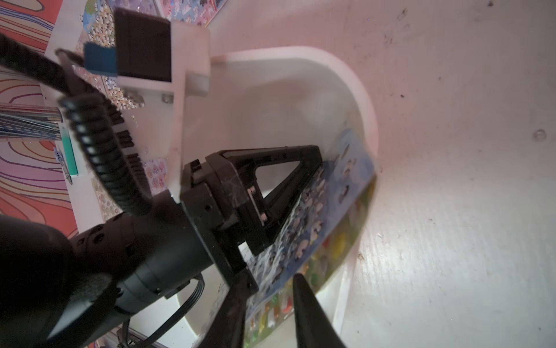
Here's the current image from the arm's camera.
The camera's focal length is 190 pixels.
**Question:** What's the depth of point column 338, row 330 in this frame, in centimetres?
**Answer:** 11.8 cm

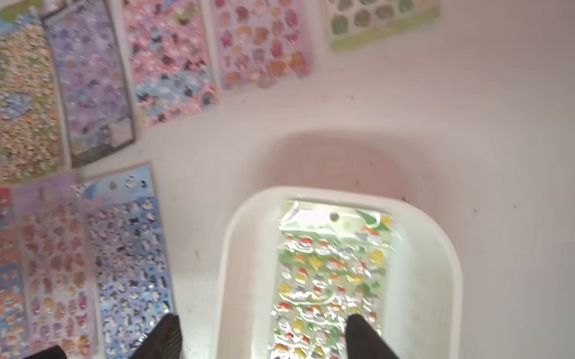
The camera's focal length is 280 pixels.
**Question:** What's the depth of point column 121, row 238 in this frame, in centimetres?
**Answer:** 30.7 cm

